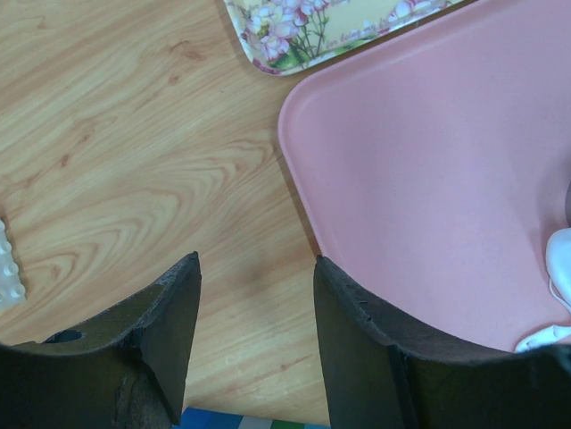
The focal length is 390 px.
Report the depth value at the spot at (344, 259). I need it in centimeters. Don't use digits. twenty-three centimetres
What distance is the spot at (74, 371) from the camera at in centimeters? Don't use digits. four centimetres
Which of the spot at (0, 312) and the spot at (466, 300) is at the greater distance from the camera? the spot at (0, 312)
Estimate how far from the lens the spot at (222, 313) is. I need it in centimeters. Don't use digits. twenty-five centimetres
